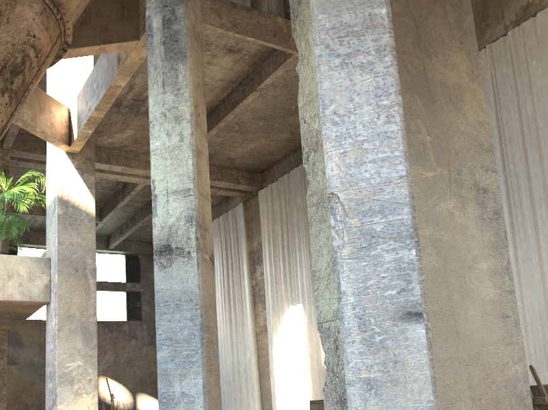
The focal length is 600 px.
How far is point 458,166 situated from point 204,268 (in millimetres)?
1716

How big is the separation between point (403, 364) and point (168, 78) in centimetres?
285

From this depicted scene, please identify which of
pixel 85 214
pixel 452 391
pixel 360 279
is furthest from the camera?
pixel 85 214

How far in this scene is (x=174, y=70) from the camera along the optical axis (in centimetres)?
430

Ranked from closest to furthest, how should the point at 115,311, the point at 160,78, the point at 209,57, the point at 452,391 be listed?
the point at 452,391 → the point at 160,78 → the point at 209,57 → the point at 115,311

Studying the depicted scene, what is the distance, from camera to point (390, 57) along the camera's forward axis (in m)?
2.52

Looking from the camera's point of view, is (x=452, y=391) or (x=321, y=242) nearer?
(x=452, y=391)

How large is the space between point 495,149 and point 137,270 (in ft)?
61.6

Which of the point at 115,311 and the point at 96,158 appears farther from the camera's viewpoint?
the point at 115,311

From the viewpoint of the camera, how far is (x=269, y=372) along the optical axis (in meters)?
19.2

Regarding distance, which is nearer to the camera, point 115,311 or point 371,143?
point 371,143

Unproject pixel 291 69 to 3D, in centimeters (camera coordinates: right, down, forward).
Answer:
(42, -321, 1499)

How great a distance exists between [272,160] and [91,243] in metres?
11.2

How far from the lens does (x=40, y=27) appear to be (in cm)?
508

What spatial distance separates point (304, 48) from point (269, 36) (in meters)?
9.17

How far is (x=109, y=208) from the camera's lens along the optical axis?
22247mm

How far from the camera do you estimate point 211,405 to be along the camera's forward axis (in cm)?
363

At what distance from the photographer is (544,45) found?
12271 mm

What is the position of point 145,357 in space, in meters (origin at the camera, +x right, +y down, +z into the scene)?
(-5.81, 6.84, 26.37)

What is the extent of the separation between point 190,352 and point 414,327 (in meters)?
1.88

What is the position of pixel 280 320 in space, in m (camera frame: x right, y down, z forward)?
(0.22, 3.63, 18.70)

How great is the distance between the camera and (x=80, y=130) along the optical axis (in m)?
9.09

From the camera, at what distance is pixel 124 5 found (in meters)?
7.29
